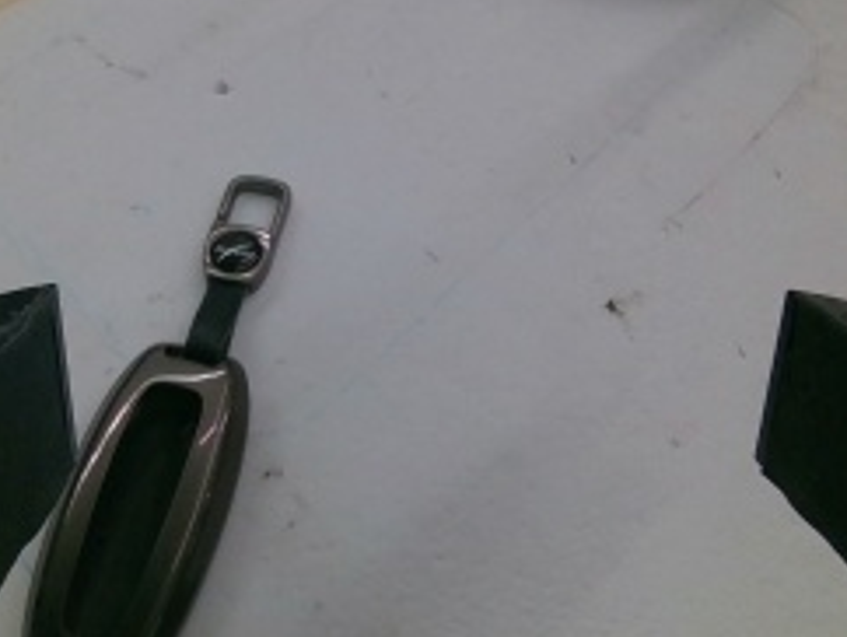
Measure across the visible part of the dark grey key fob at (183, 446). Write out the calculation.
True size ≈ 3.9 cm
Edge pixels: (98, 414), (239, 468)
Apparent size = sqrt((239 - 98)^2 + (468 - 414)^2) = 151 px
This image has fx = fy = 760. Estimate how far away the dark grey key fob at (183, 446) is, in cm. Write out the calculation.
Depth = focal length * true size / apparent size = 760 * 3.9 / 151 = 19.6 cm
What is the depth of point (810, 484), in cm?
9.0
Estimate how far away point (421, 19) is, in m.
0.297
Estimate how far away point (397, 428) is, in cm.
21.1
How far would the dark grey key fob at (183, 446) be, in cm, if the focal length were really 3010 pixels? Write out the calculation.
Depth = focal length * true size / apparent size = 3010 * 3.9 / 151 = 77.7 cm
